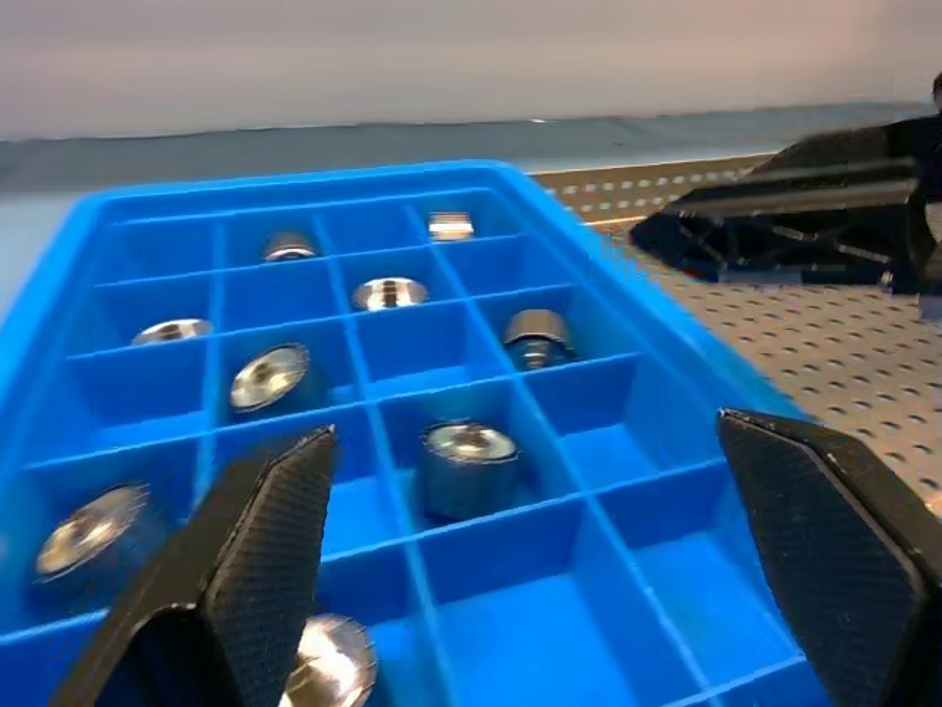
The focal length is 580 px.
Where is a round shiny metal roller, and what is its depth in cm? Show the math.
Position in the image: (384, 293)
Edges: (353, 297), (426, 289)
Size in the image = sqrt((426 - 353)**2 + (297 - 289)**2) = 73 px
Real size ~ 3.5 cm
Distance from the camera = focal length * real size / size in the image = 580 * 3.5 / 73 = 27.8 cm
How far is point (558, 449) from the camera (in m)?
0.182
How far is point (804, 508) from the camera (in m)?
0.078
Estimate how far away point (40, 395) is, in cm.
17.8
